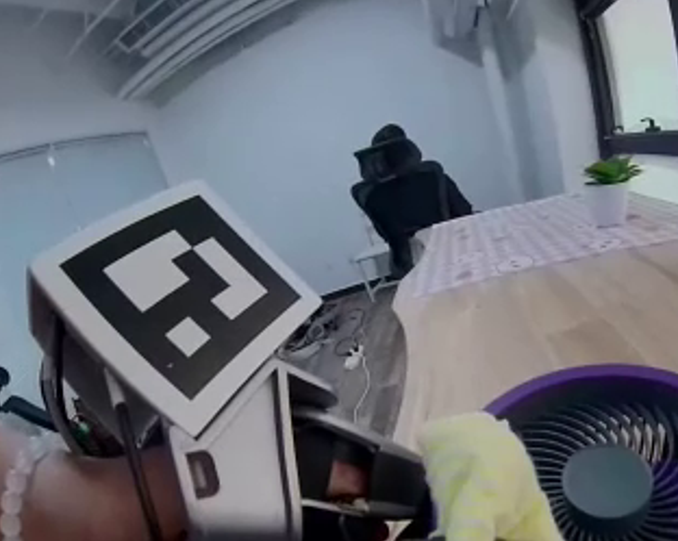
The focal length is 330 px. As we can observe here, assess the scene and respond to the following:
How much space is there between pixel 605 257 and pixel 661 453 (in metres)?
0.489

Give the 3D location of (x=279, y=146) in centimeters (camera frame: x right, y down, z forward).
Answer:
(-60.0, -118.5, 343.5)

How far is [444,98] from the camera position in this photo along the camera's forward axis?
285.3 cm

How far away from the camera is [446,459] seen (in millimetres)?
94

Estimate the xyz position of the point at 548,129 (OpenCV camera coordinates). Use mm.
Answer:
(1262, -1032, 1922)

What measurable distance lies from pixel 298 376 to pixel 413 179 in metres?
1.776

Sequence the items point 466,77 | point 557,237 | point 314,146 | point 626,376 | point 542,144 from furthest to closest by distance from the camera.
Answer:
point 314,146 > point 466,77 > point 542,144 > point 557,237 > point 626,376

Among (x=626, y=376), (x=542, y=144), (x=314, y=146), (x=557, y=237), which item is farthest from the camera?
(x=314, y=146)

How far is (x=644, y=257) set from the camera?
403 millimetres

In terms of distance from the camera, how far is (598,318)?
307mm

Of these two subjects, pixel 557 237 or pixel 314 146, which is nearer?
pixel 557 237

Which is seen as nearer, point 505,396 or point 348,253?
point 505,396

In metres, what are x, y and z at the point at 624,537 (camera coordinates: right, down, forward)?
(0.102, 0.097, 0.062)

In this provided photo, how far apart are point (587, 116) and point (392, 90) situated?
174.7cm

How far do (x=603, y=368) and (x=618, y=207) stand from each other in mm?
672

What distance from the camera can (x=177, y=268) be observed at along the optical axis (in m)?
0.100

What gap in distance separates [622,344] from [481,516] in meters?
0.298

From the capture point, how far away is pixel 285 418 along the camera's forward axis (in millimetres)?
89

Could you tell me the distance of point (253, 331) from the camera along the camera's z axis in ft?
0.324

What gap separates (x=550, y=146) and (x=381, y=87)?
165.1 cm

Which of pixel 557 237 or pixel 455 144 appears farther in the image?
pixel 455 144

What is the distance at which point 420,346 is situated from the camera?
0.432 m

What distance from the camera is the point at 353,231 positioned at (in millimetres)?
3414
